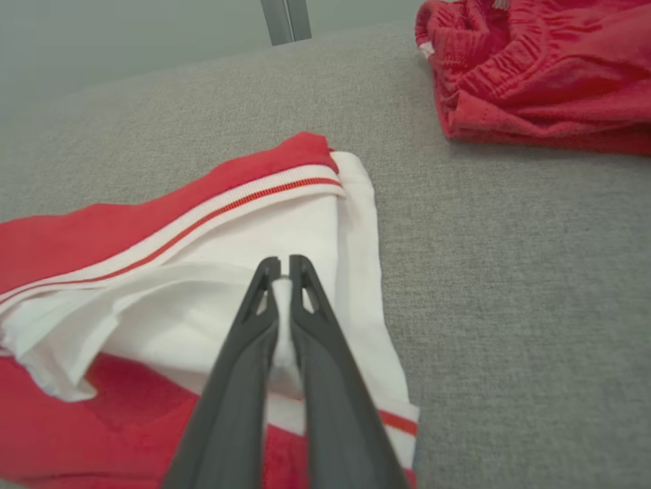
Prompt: Checking: how far is the spot at (481, 178) from my camera right now (centimetres)? Roughly is fine.
Response: Approximately 17 cm.

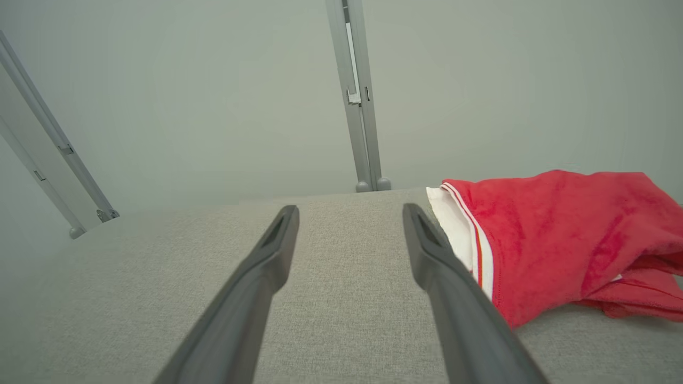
Prompt: Checking: how far is the spot at (367, 22) from my camera right now (centimetres)? Roughly is fine.
Response: Approximately 58 cm.

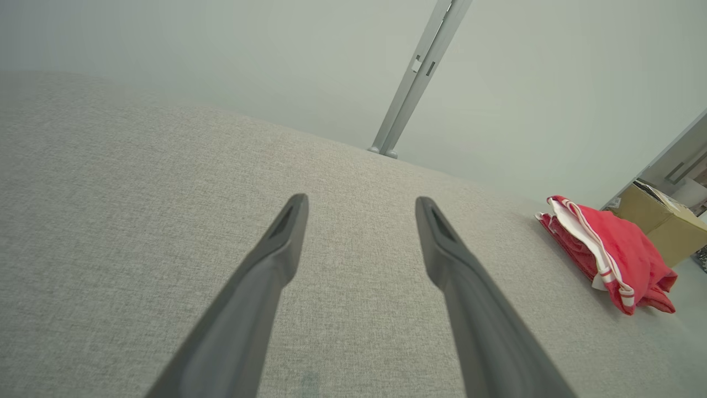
Prompt: Checking: how far is the spot at (178, 170) from my camera right now (centimetres)? Roughly is fine.
Response: Approximately 24 cm.

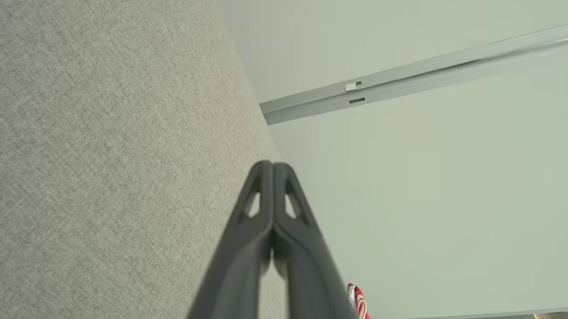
Prompt: Checking: how far is the spot at (507, 278) from my camera right now (centimetres)? Roughly is fine.
Response: Approximately 113 cm.

